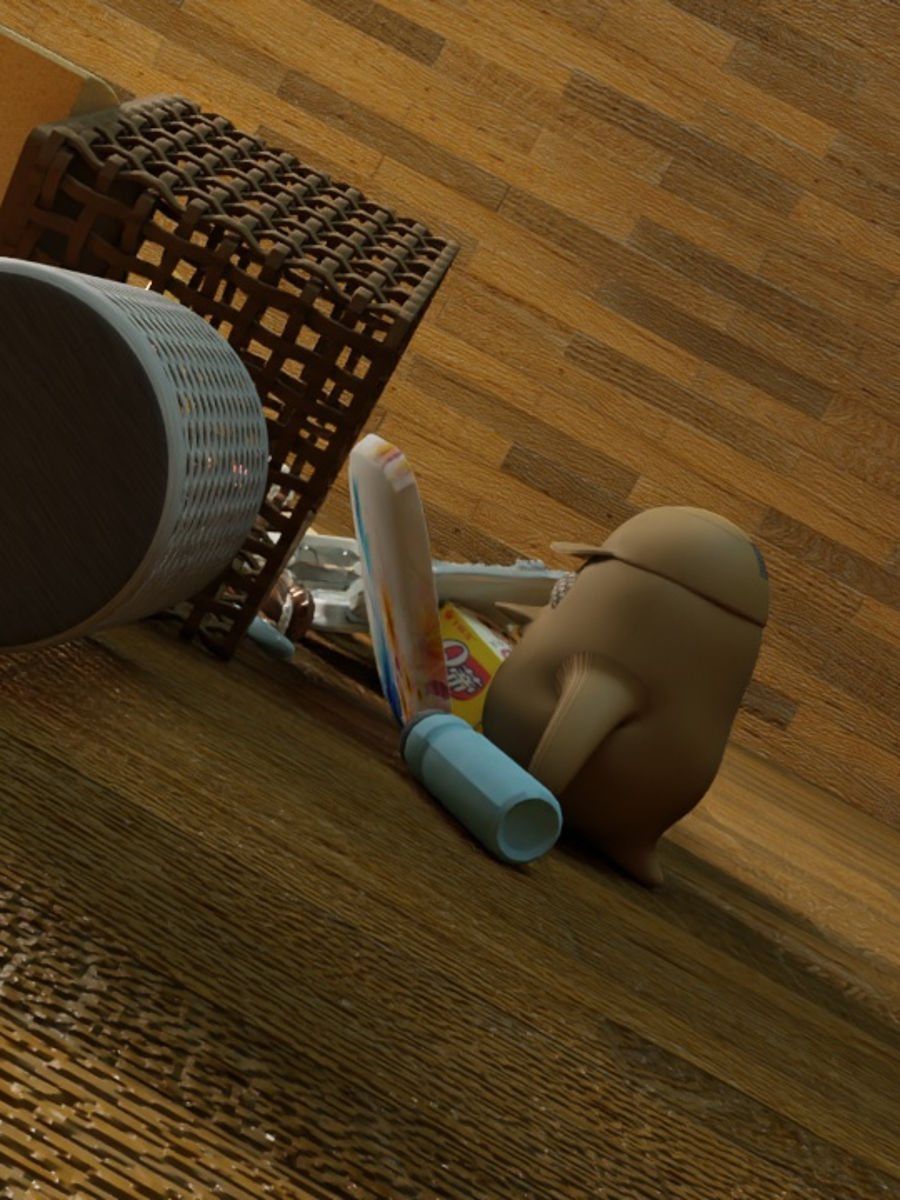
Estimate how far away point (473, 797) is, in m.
0.754
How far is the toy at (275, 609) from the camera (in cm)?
106.3
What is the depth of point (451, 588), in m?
1.085
